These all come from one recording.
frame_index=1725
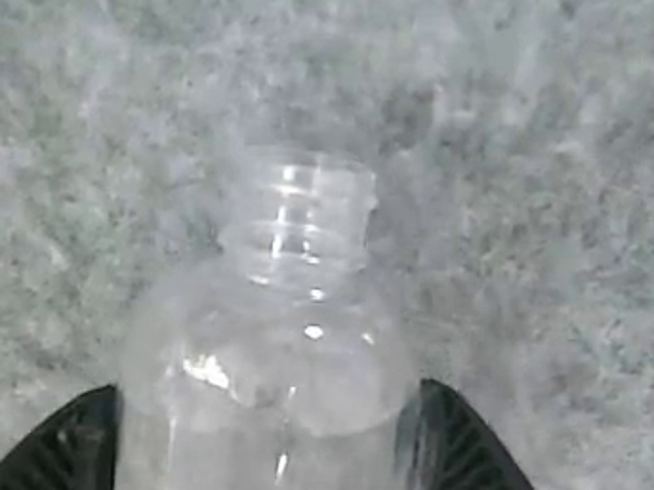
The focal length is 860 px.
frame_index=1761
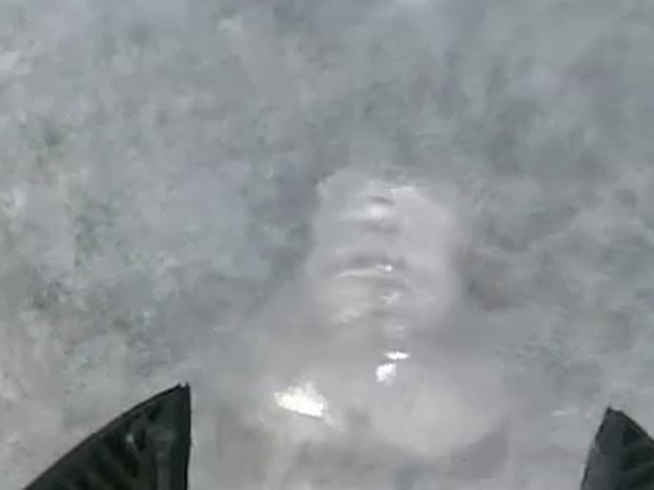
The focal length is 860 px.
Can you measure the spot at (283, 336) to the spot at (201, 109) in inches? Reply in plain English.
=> The vector from the spot at (283, 336) to the spot at (201, 109) has a length of 1.5 inches.
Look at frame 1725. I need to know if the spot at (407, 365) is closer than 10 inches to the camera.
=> yes
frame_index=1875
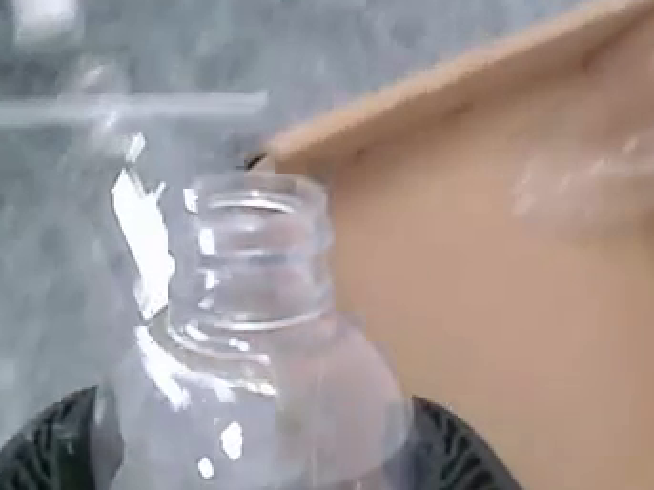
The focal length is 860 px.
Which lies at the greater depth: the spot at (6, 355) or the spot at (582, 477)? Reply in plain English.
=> Of the spot at (6, 355) and the spot at (582, 477), the one with the larger depth is the spot at (582, 477).
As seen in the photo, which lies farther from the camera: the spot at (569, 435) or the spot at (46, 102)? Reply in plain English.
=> From the camera's viewpoint, the farther of the spot at (569, 435) and the spot at (46, 102) is the spot at (569, 435).
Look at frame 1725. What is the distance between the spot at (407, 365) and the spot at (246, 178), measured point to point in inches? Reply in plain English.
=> The spot at (407, 365) and the spot at (246, 178) are 1.5 inches apart.
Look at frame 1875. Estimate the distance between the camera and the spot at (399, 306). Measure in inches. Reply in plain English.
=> In camera coordinates, the spot at (399, 306) has a depth of 11.4 inches.
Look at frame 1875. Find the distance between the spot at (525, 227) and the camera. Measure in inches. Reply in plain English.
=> The spot at (525, 227) lies at roughly 12.5 inches from the camera.
